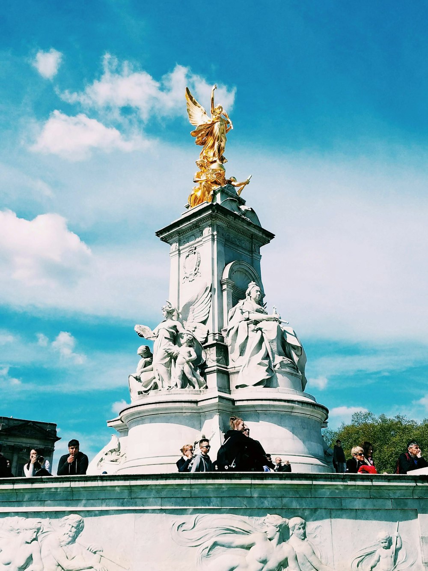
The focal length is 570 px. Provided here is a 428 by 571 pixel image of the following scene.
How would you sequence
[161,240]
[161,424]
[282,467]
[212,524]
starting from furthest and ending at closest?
[161,240]
[161,424]
[282,467]
[212,524]

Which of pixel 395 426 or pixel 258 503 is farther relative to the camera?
pixel 395 426

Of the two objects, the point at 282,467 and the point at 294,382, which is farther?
the point at 294,382

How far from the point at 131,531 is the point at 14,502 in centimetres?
220

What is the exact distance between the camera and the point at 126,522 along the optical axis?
28.8ft

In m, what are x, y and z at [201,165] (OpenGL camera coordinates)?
(-0.55, 5.18, -24.58)

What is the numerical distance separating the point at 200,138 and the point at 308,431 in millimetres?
13619

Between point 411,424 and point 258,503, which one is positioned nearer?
point 258,503

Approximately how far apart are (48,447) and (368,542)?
177 ft

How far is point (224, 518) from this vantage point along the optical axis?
8.63 meters

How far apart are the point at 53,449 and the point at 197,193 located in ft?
140

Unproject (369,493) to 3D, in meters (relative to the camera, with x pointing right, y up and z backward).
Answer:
(2.45, -3.29, -8.95)

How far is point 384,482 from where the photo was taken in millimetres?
8938

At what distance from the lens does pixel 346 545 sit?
8656 millimetres

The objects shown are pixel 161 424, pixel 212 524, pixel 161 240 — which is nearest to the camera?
pixel 212 524

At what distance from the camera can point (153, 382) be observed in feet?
63.8

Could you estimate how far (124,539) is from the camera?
28.5ft

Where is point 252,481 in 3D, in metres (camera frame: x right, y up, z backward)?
(0.59, -3.02, -8.73)

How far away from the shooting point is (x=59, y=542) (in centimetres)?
885

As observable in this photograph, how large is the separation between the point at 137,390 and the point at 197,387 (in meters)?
2.50

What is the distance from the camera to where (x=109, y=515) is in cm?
891

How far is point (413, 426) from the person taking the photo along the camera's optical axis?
52219mm

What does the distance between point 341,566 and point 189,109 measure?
21199 mm
